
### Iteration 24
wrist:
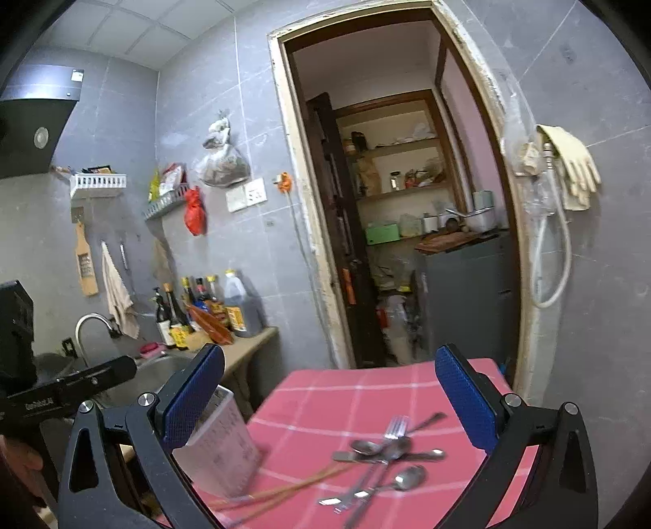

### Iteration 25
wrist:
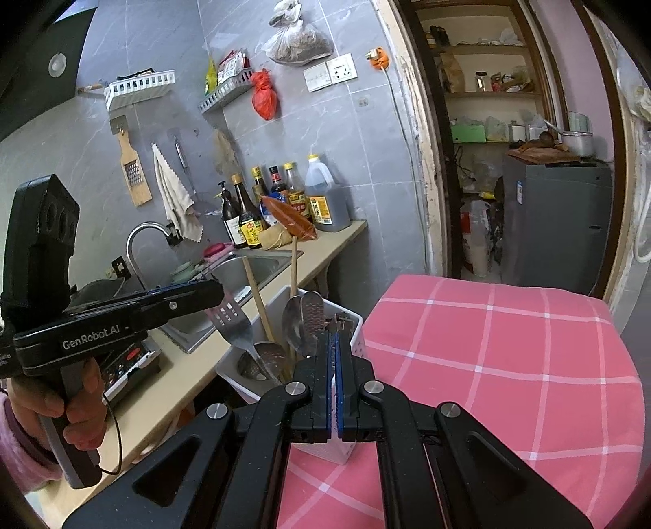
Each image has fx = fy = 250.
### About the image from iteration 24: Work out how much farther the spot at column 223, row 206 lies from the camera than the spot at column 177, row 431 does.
0.823 m

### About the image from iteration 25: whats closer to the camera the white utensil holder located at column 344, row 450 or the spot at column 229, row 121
The white utensil holder located at column 344, row 450

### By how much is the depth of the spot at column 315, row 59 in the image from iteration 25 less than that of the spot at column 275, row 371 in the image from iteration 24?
0.426 m

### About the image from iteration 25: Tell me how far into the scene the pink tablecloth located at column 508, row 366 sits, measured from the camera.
0.246 m

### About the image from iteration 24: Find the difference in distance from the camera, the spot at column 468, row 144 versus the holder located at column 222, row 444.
1.088 m

